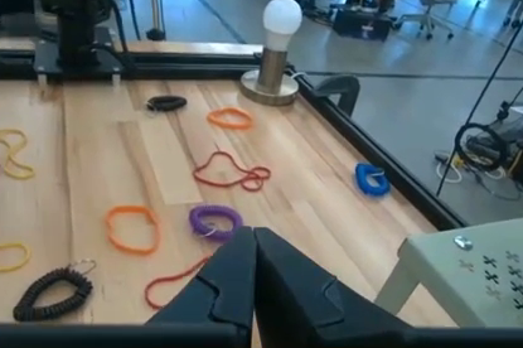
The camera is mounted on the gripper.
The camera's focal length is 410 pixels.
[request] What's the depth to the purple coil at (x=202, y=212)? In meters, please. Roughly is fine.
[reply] 0.42 meters
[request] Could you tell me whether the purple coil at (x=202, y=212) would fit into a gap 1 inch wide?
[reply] No
